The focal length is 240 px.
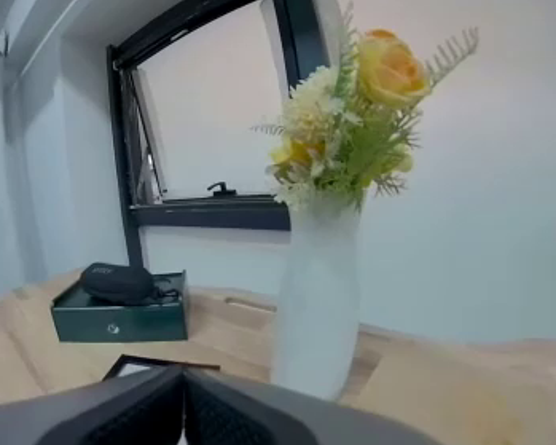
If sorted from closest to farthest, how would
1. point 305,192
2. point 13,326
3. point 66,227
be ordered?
point 305,192 → point 13,326 → point 66,227

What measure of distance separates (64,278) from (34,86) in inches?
45.10

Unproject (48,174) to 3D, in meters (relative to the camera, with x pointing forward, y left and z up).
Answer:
(0.825, 1.085, 0.286)

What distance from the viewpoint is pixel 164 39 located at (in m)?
0.801

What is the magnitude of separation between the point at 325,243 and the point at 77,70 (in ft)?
4.089

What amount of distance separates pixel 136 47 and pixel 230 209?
34.34 inches

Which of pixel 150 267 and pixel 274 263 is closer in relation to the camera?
pixel 274 263

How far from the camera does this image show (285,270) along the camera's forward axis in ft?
0.811

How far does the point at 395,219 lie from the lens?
734mm

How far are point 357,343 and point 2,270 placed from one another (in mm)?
2084

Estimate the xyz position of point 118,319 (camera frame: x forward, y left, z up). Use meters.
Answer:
(0.296, 0.240, -0.152)

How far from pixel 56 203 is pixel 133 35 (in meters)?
0.892

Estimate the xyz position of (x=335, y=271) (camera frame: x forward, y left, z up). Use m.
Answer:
(0.220, -0.052, -0.043)

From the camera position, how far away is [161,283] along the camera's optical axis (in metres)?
0.389

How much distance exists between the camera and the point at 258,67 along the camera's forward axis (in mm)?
847

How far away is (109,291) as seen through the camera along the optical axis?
0.289 m

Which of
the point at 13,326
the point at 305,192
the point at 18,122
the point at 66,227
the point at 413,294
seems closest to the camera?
the point at 305,192

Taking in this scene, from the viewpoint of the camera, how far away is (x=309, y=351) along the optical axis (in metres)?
0.224

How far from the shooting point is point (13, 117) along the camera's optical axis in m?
0.864

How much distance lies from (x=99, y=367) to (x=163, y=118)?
3.669ft

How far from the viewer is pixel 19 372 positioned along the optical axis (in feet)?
0.571

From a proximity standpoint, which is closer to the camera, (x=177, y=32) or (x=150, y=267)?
(x=177, y=32)

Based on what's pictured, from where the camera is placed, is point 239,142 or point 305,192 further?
point 239,142
